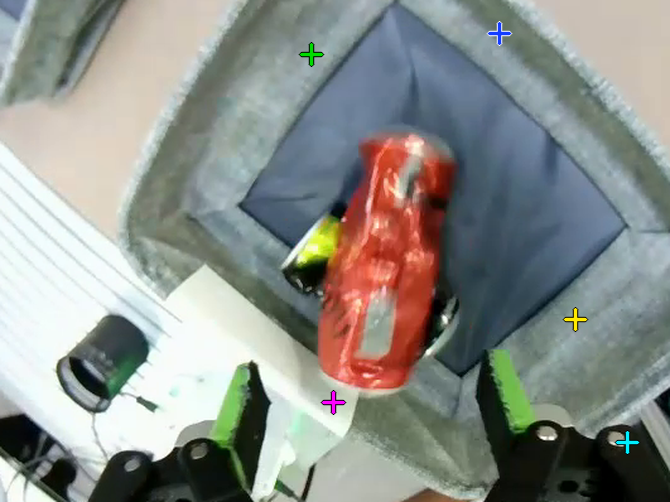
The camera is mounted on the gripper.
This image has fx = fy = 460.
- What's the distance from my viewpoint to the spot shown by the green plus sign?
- approx. 0.239 m
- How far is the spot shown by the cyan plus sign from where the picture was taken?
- approx. 0.090 m
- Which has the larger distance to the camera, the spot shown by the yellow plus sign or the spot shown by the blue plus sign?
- the spot shown by the yellow plus sign
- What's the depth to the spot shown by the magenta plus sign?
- approx. 0.257 m
